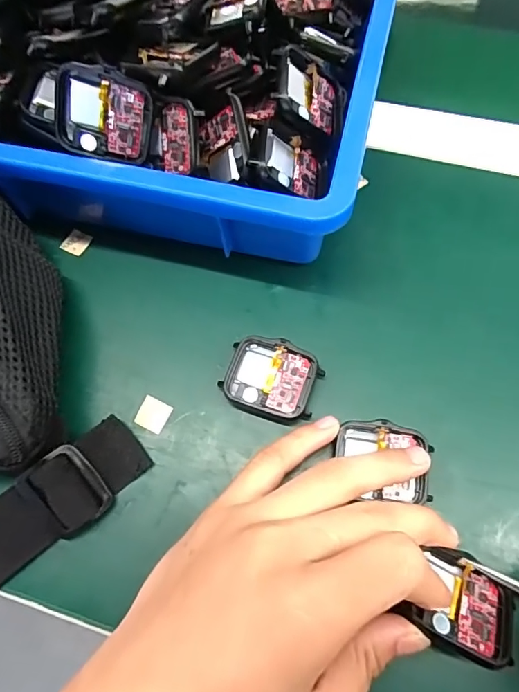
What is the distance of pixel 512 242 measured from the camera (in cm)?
26.5

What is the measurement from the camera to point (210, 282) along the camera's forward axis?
0.272 meters

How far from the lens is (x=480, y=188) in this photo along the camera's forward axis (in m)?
0.277

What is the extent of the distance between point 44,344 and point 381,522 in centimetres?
17.3

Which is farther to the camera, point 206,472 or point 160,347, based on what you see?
point 160,347

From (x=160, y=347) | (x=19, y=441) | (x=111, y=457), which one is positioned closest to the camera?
(x=19, y=441)

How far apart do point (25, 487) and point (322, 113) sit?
0.234 metres

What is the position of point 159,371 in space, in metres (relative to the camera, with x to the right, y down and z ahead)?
(-0.055, 0.014, 0.252)

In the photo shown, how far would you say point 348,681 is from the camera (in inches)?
6.59

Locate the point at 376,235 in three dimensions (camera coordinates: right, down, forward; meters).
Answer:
(0.070, -0.065, 0.274)

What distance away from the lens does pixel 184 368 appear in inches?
9.93

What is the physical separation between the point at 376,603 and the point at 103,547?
5.18 inches

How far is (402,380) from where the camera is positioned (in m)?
0.242

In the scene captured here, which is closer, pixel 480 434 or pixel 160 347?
pixel 480 434

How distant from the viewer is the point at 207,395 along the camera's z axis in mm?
244

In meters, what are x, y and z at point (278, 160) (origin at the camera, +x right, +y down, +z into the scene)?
(0.009, -0.089, 0.221)

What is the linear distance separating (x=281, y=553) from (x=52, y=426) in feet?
0.413

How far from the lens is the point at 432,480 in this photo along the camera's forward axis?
223 millimetres

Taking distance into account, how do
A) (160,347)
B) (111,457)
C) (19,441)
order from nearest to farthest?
(19,441) < (111,457) < (160,347)

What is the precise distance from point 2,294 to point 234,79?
15.2 cm

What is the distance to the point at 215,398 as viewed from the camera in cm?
24.3

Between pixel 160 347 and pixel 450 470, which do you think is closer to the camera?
pixel 450 470

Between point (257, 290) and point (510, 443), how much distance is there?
0.152 meters
